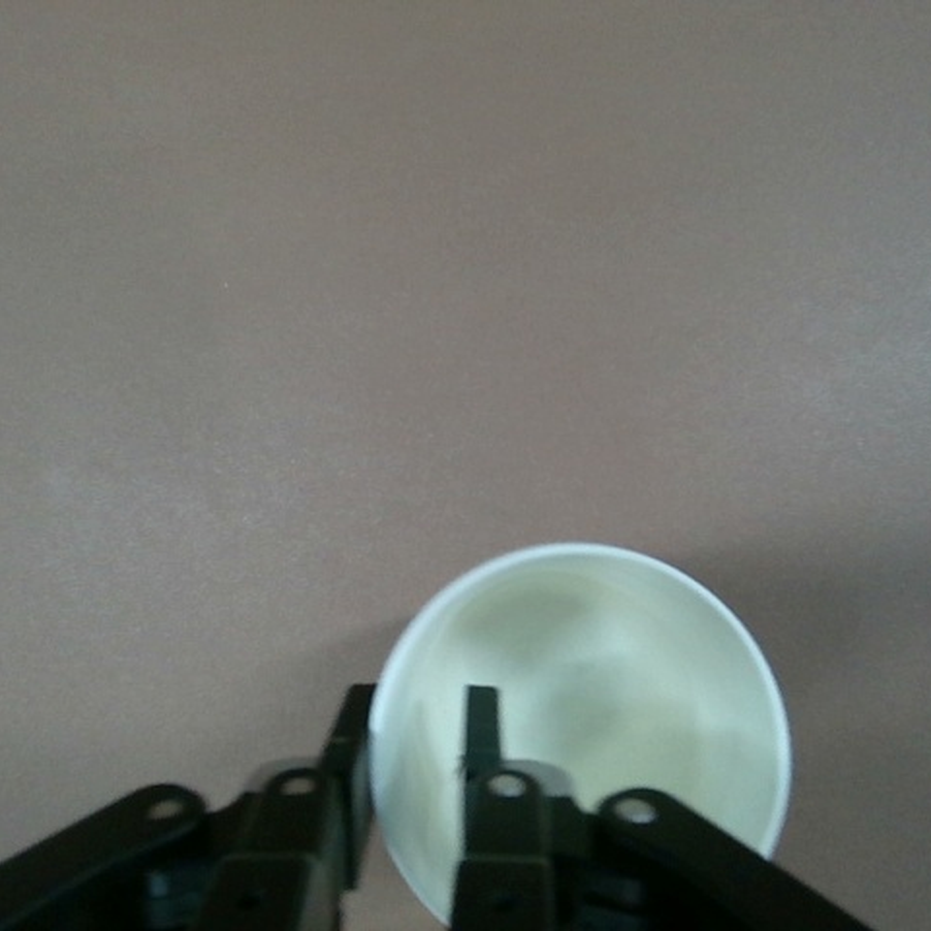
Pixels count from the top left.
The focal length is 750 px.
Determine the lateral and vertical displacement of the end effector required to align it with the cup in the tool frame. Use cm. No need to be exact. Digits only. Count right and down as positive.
(5, -1)
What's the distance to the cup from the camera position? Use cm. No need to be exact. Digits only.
20
